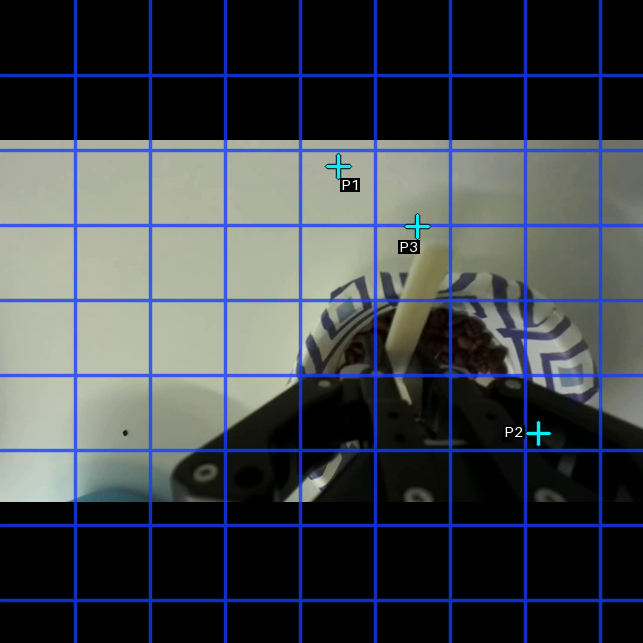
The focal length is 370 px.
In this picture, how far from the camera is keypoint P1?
17.9 cm

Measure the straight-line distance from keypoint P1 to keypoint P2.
14.1 cm

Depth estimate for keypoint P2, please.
11.1 cm

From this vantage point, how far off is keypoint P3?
18.1 cm

